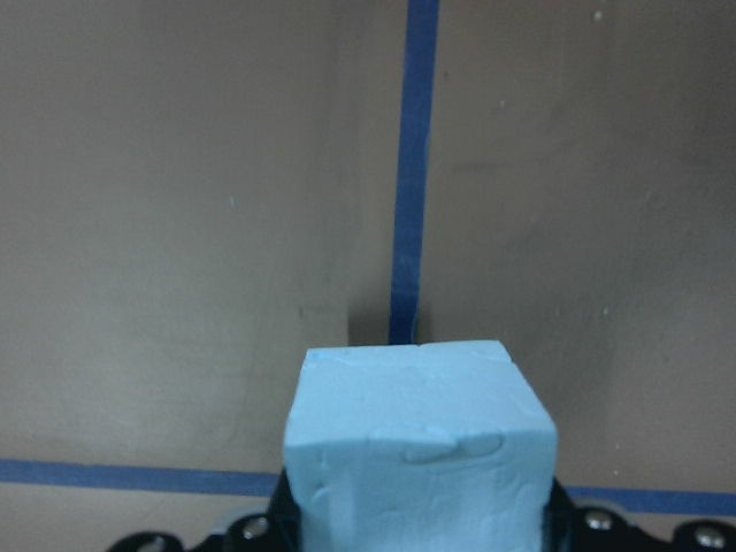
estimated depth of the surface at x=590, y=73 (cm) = 17.2
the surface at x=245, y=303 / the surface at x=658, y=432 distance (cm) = 15.8
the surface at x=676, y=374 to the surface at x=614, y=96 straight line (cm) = 10.1
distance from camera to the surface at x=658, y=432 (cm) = 19.6
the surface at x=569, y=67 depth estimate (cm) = 17.2
